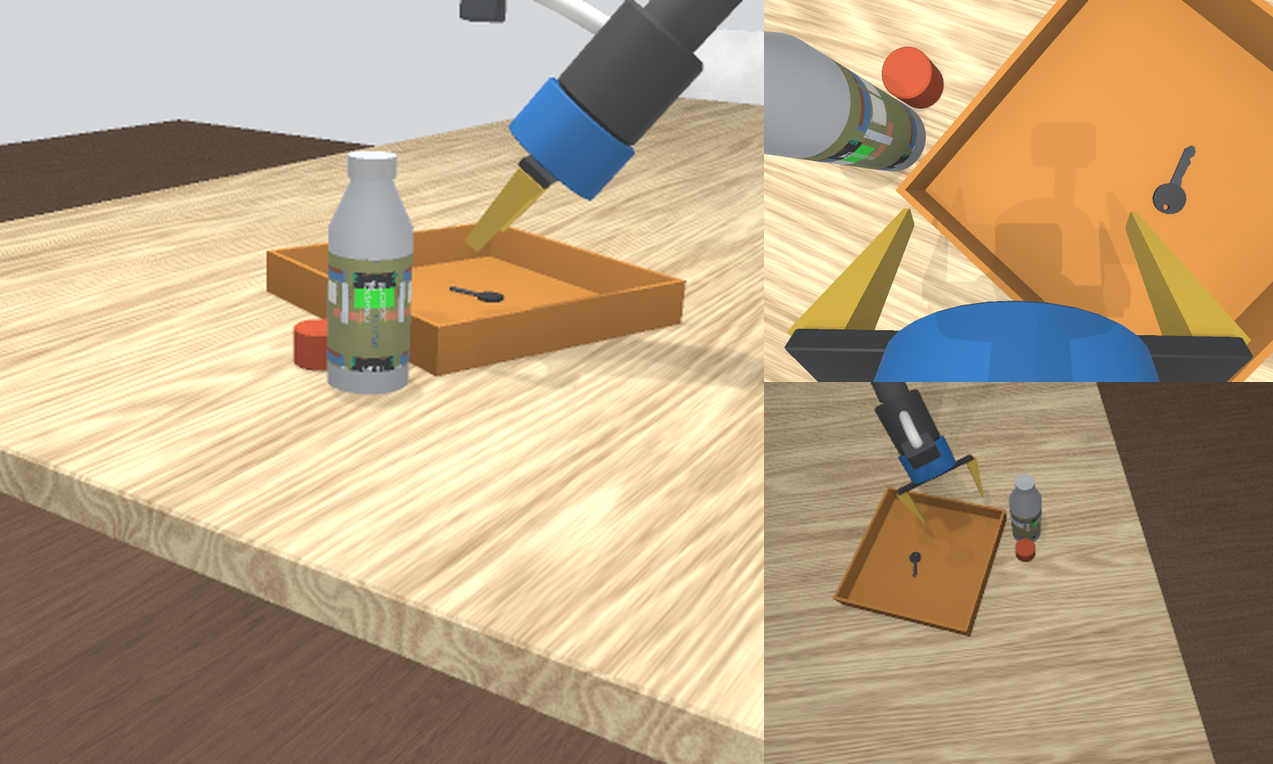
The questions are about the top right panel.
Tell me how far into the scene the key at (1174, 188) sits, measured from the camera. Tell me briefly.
Estimated at 20.0 cm.

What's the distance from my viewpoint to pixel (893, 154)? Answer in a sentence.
It's roughly 19.0 cm from the lens.

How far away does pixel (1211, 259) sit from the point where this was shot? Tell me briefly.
20.1 cm from the camera.

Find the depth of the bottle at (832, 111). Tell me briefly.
Estimated at 12.8 cm.

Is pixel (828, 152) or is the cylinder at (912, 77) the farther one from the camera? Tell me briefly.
Probably the cylinder at (912, 77).

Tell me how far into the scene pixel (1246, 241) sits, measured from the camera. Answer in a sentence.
The depth is 19.9 cm.

